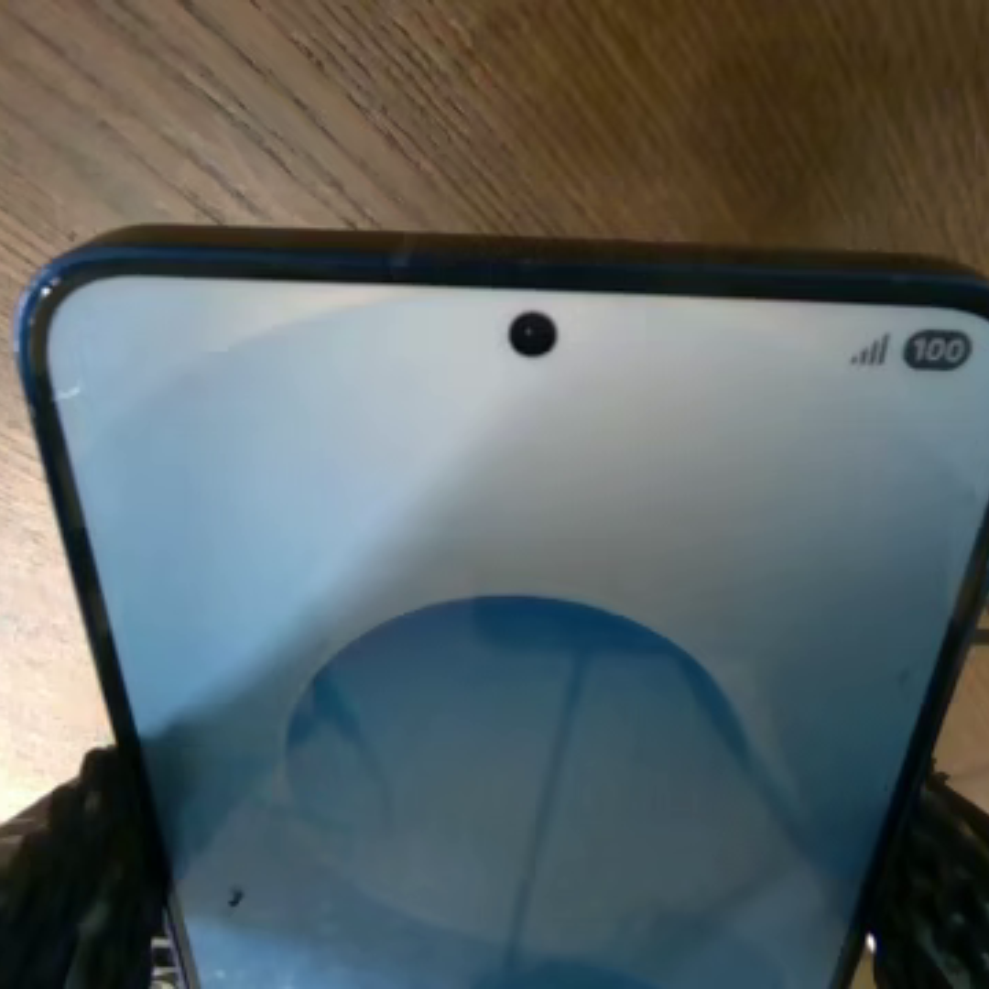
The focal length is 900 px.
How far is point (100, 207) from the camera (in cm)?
12.4
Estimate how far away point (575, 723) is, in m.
0.079
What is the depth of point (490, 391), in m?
0.065
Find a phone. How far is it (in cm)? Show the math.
Location: (531, 506)
Endpoints: (82, 604), (974, 626)
Span in the image = √((974 − 82)² + (626 − 604)²) = 892 px
Real span ≈ 7.5 cm
Distance from the camera = focal length × real span / span in the image = 900 × 7.5 / 892 = 7.6 cm
